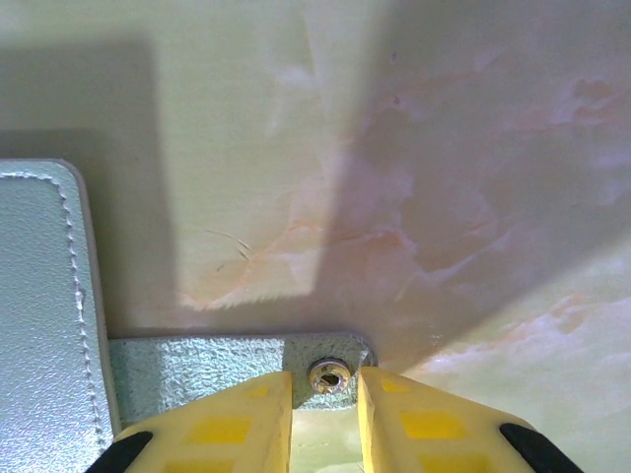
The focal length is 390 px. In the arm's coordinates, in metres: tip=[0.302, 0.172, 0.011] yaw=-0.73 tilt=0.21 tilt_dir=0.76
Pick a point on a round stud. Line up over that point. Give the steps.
Round stud: at (330, 374)
Spot straight below the gripper: (325, 387)
Error right in the picture ≈ 0.002 m
Error up in the picture ≈ 0.004 m
Picture right, in the arm's axes = (cos(yaw), sin(yaw)) = (cos(-0.73), sin(-0.73)) = (0.745, -0.667)
Picture up, in the arm's axes = (-sin(yaw), cos(yaw)) = (0.667, 0.745)
Move = error right * picture right + error up * picture up = 0.002 * (0.745, -0.667) + 0.004 * (0.667, 0.745) = (0.004, 0.002) m
New position = tip + move = (0.302, 0.172) + (0.004, 0.002) = (0.306, 0.174) m
Length of the move = sqrt(0.004^2 + 0.002^2) = 0.004 m
Lined up before moving (within 0.02 m)? 0.004 < 0.02, so yes
